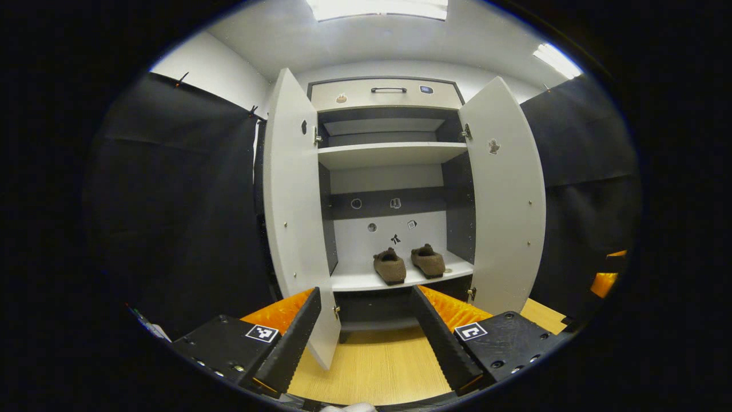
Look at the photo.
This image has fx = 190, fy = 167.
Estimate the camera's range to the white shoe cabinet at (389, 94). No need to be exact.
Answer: 19 inches
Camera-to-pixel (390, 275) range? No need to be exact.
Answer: 20 inches
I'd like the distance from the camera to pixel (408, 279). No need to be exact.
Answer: 20 inches
